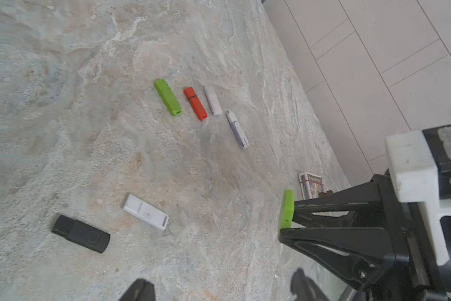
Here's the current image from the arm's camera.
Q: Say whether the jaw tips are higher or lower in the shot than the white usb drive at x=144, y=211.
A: Lower.
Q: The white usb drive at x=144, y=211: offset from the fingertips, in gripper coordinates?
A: Left 9.4 centimetres, down 13.7 centimetres, forward 18.5 centimetres.
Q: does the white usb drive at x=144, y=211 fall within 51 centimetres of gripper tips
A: Yes.
